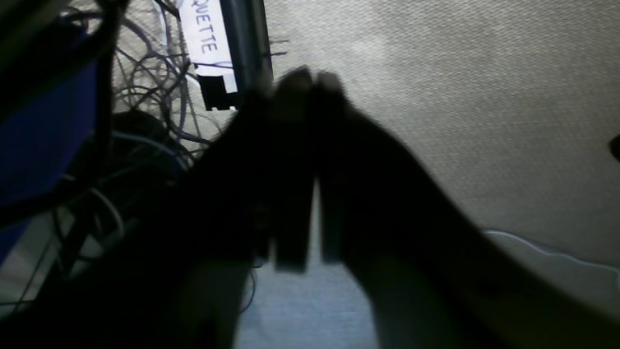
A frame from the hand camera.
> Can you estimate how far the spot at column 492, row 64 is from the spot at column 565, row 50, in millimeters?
113 mm.
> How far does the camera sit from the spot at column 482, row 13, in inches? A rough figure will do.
26 in.
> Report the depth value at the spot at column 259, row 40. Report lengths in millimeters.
637 mm.
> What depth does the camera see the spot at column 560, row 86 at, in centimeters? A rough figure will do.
76 cm.
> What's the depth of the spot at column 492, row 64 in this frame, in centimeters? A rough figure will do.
73 cm.
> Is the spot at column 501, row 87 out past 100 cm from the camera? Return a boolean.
False
